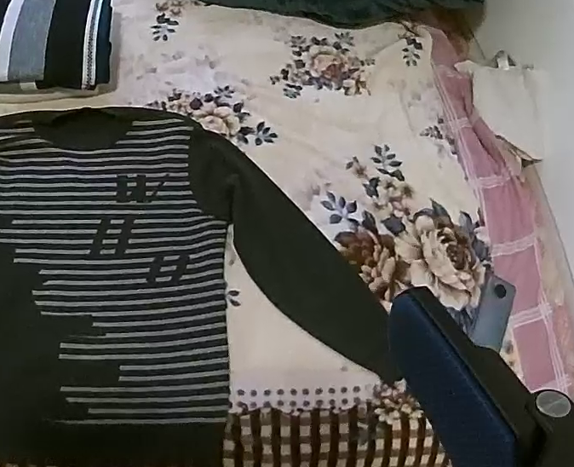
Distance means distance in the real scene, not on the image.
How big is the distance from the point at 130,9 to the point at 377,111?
0.47 m

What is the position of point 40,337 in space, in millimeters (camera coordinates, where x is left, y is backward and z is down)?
(280, -560, 131)

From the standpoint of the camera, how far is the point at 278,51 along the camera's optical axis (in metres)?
0.86

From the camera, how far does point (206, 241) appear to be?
674mm

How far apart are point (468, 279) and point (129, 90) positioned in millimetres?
587

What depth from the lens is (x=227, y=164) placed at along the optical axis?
0.73 meters

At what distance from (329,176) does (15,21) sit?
53.7cm

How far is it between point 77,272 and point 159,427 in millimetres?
217

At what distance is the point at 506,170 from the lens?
829mm

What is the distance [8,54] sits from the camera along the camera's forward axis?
66.0 centimetres

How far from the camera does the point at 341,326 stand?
25.77 inches

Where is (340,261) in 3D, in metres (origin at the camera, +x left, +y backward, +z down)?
(-0.072, -0.701, 0.038)

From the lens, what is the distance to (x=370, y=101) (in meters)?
0.85

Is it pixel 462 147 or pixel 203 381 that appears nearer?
pixel 203 381

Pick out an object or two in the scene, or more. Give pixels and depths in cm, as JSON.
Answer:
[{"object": "folded striped garment", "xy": [37, 51], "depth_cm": 67.1}]

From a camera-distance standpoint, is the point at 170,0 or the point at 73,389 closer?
the point at 73,389

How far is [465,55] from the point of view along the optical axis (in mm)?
991
